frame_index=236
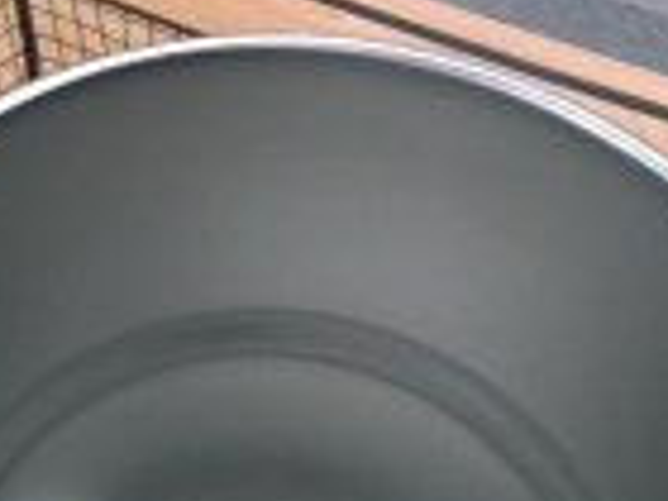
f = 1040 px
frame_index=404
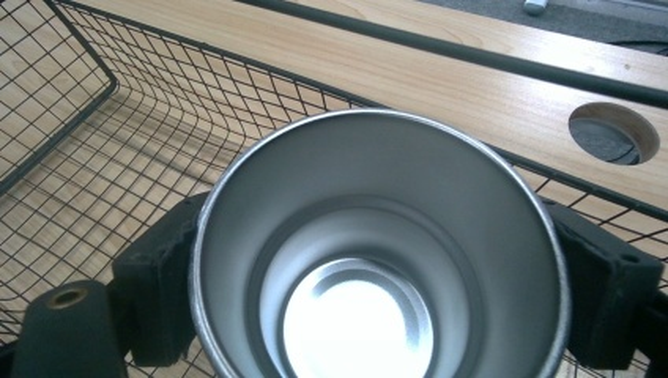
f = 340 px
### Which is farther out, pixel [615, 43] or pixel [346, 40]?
pixel [615, 43]

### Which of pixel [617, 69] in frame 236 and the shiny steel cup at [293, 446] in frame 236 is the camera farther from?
pixel [617, 69] in frame 236

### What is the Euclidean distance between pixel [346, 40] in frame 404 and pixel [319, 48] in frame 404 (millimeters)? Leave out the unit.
23

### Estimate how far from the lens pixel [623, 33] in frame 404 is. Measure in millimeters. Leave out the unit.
1204

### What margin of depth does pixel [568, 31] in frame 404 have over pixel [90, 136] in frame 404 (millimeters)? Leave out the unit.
988

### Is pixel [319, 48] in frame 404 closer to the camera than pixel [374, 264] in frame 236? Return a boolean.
False

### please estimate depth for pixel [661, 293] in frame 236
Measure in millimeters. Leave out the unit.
92

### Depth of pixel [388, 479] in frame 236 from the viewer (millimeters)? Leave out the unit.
116

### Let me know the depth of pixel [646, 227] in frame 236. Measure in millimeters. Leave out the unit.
92

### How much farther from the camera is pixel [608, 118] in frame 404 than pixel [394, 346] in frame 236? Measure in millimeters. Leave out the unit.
122

